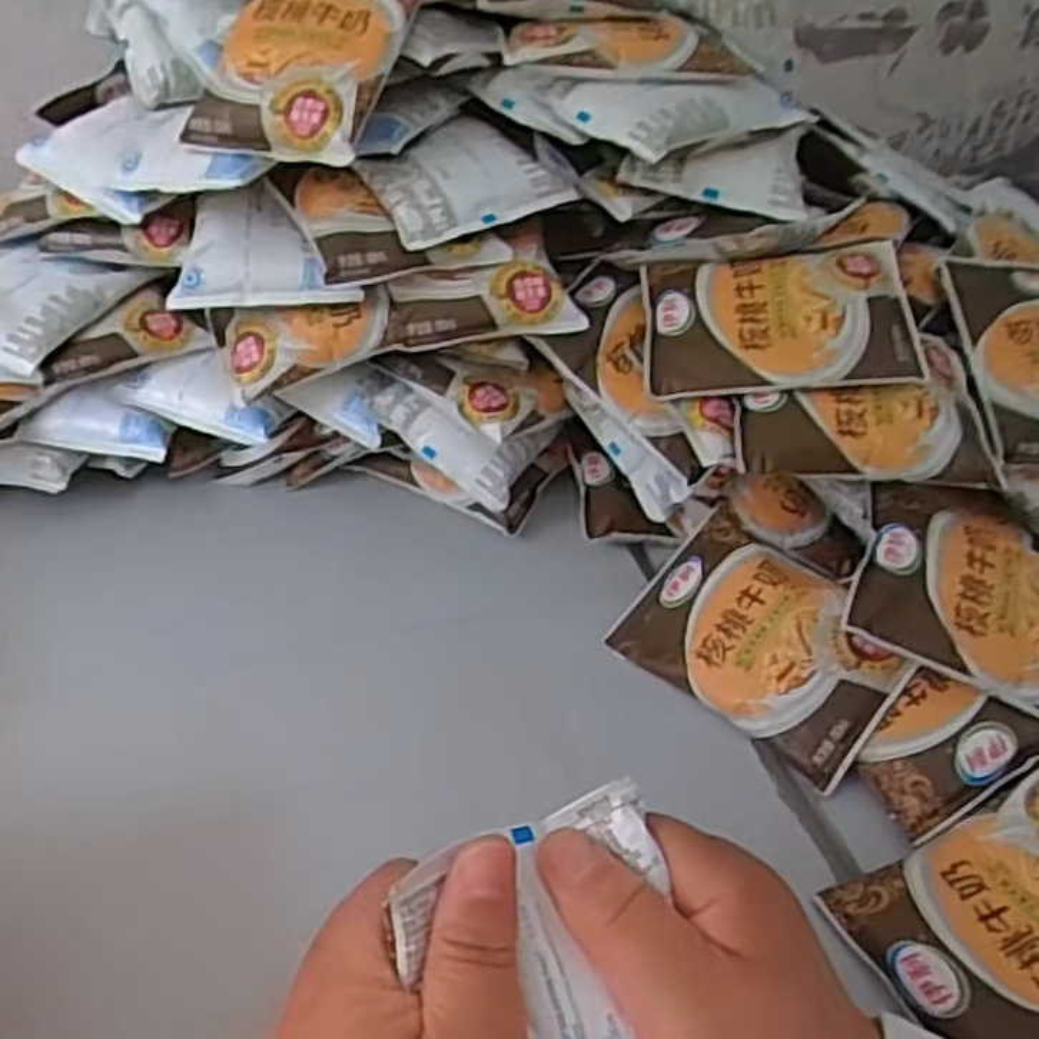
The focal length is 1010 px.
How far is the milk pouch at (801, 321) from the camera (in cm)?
51.1
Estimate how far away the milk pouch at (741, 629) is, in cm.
49.9
